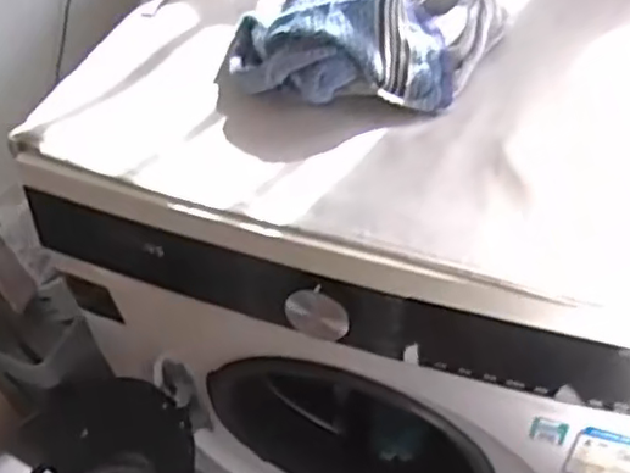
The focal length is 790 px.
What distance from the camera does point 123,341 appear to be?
91.1 centimetres

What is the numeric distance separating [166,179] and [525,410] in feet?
1.18

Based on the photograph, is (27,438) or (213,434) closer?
(27,438)

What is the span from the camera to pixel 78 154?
0.69m

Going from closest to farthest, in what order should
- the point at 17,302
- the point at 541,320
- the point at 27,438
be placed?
the point at 541,320 → the point at 27,438 → the point at 17,302

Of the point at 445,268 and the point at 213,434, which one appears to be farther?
the point at 213,434

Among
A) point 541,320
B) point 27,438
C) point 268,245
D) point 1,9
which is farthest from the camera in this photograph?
point 1,9

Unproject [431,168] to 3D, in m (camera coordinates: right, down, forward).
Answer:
(0.097, -0.056, 0.654)

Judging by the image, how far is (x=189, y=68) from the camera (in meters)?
0.74

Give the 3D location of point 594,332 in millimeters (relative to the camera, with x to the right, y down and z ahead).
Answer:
(203, 70, 565)

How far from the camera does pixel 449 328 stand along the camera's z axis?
0.76 m

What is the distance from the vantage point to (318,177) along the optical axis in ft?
2.13

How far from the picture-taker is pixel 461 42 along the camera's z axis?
0.70 m

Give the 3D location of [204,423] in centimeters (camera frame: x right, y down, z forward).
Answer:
(-13.5, 22.9, 97.8)

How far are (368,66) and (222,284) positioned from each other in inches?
8.85

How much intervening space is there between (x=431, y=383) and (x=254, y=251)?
0.687 ft

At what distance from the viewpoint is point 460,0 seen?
2.357 feet

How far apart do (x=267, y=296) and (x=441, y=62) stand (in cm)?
25.5

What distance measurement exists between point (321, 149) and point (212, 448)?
0.53 meters

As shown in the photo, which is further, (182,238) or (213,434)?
(213,434)

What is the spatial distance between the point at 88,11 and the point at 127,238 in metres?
0.47

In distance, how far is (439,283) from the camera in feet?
1.93

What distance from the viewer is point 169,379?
0.93 m
